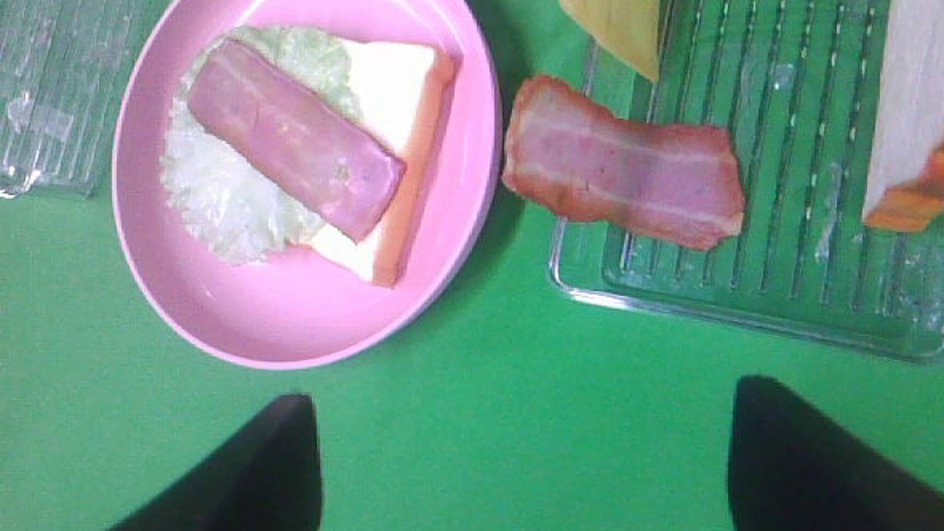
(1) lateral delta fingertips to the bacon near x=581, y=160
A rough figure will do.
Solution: Right 1 inch
